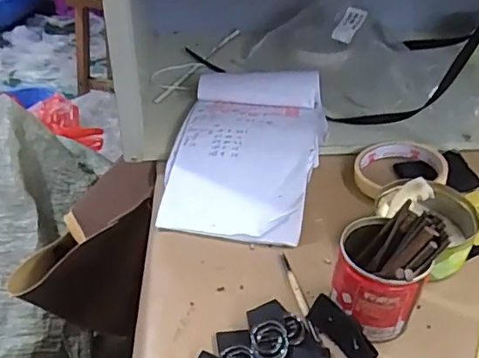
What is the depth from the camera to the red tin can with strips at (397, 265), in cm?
39.2
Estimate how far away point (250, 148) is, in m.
0.54
